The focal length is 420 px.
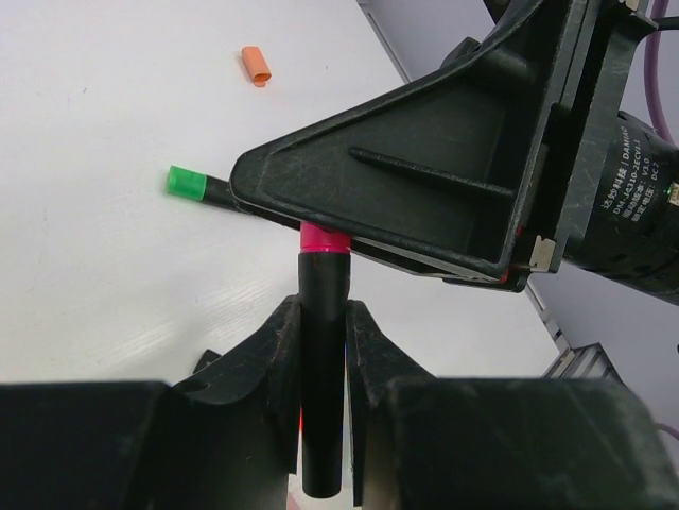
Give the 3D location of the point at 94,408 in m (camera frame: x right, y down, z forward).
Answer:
(-0.020, 0.012, 0.033)

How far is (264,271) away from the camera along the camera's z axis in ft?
1.33

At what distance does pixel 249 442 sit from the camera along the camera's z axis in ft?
0.18

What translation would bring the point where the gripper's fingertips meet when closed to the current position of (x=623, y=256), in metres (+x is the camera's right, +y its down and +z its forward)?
(0.112, -0.018, 0.006)

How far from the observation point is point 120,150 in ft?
1.21

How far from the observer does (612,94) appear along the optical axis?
0.411ft

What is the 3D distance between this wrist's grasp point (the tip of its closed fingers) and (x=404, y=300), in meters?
0.35

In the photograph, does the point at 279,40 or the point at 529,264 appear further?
the point at 279,40

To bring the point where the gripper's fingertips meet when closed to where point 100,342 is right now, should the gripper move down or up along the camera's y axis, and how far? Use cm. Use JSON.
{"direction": "down", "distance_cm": 4.5}

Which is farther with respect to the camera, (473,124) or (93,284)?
(93,284)

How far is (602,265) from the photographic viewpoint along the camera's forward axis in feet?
0.53

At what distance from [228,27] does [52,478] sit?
56.3cm

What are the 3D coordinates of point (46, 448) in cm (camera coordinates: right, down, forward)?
(-2.2, 1.4, 3.1)

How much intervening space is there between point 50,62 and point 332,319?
39.8cm

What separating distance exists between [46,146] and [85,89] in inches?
2.78

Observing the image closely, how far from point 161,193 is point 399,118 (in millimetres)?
311

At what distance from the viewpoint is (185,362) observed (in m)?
0.34

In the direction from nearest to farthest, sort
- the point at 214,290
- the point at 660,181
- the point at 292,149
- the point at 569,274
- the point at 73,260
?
the point at 292,149 < the point at 660,181 < the point at 73,260 < the point at 214,290 < the point at 569,274

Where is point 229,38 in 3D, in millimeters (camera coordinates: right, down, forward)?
(-134, -264, 489)

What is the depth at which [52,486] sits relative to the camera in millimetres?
29

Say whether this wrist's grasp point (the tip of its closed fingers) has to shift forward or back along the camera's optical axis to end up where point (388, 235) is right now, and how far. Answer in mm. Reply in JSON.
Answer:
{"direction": "back", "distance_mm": 30}

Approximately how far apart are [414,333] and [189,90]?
0.36m

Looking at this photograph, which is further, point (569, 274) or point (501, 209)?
point (569, 274)

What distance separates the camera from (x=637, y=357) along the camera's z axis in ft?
2.05

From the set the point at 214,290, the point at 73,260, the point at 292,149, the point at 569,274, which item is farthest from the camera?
the point at 569,274

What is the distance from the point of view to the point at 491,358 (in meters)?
0.54
